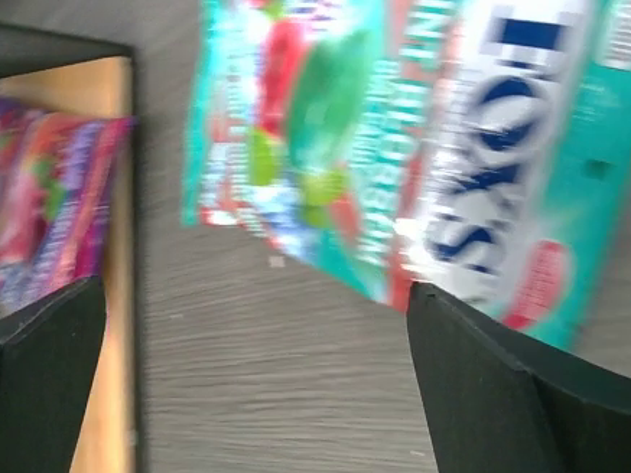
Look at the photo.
distance from camera to the spot at pixel (x=253, y=58) (cm): 21.4
the spot at pixel (x=529, y=56) depth value (cm): 16.1
the spot at pixel (x=484, y=71) depth from viewpoint (cm): 16.6
the spot at pixel (x=357, y=54) range from camera (cm): 18.6
measured distance the spot at pixel (x=357, y=54) to the spot at pixel (x=529, y=56) (cm): 5.3
the spot at pixel (x=397, y=264) z-depth (cm): 18.4
